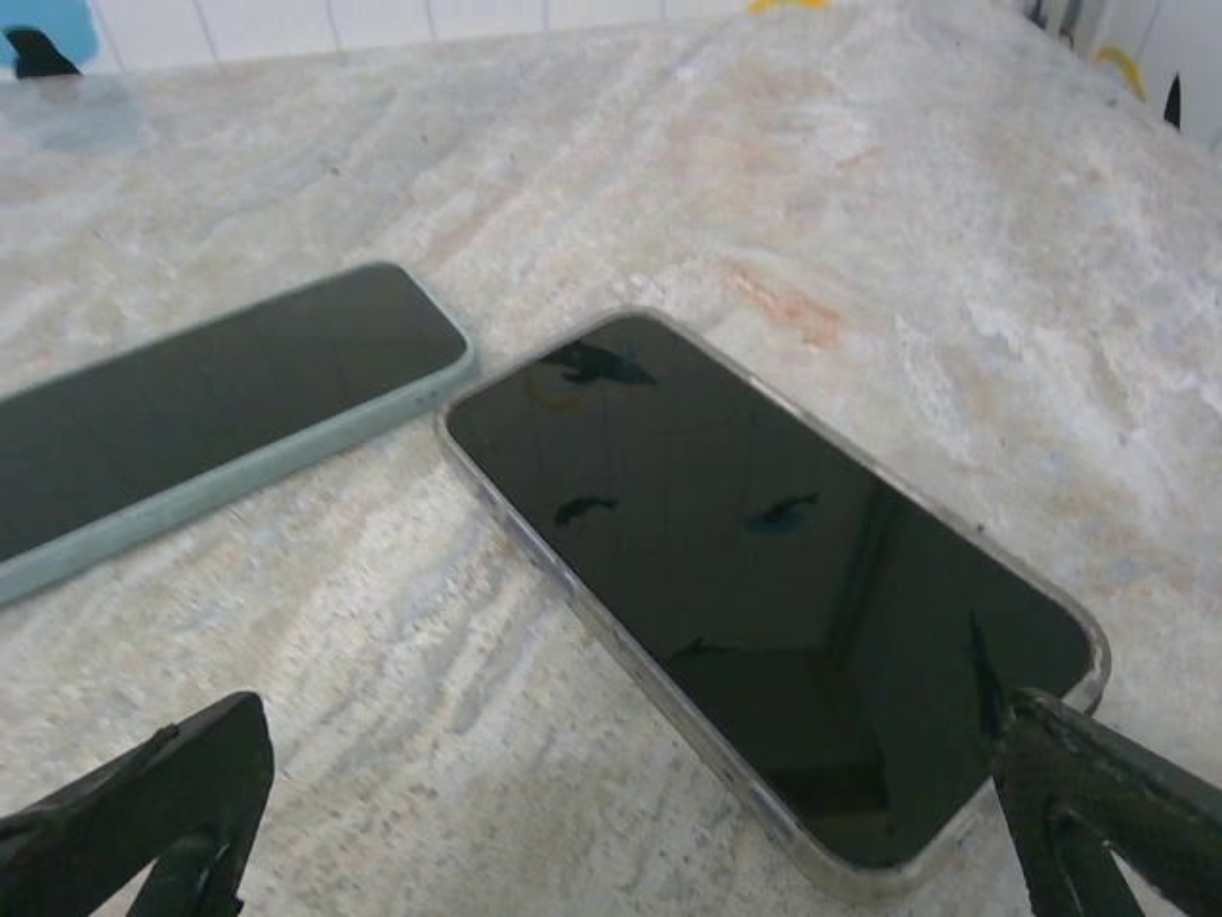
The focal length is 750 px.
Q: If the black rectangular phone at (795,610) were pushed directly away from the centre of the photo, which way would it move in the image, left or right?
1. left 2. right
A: 2
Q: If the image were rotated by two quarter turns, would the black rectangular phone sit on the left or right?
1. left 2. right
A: 1
